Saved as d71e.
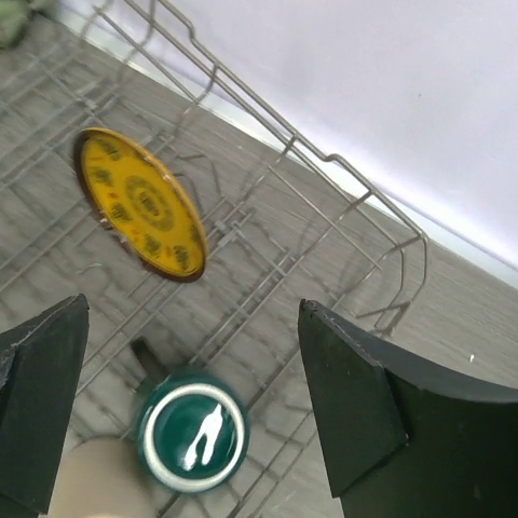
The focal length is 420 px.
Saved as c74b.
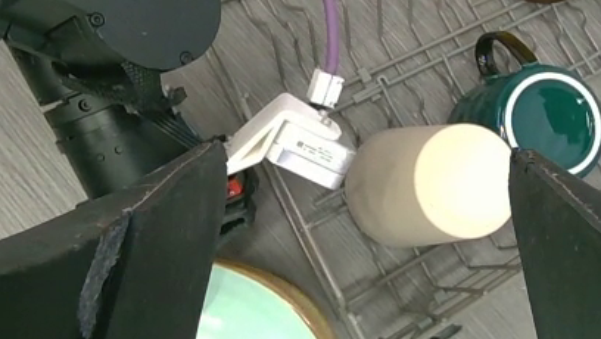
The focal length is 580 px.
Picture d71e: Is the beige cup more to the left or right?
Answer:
left
